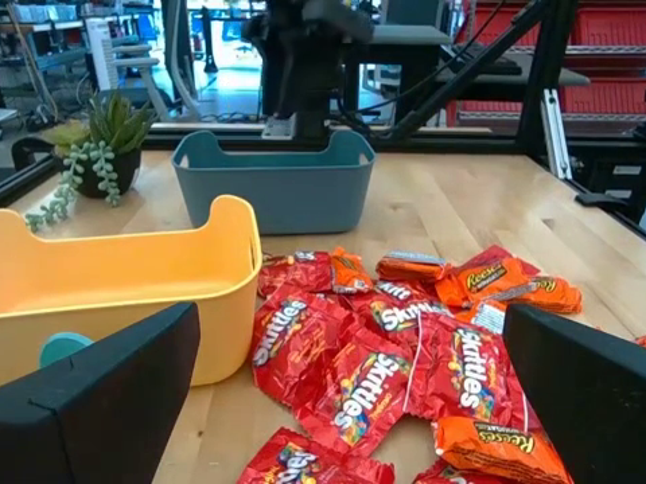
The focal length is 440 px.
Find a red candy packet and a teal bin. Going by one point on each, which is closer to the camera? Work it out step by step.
Red candy packet: at (347, 417), depth ≈ 24.8 cm
Teal bin: at (303, 188), depth ≈ 42.4 cm
Depths: 24.8 < 42.4
Answer: red candy packet
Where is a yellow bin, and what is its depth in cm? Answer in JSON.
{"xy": [0, 288], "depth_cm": 32.1}
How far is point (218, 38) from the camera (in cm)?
328.9
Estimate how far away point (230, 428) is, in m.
0.25
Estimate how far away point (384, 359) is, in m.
0.28
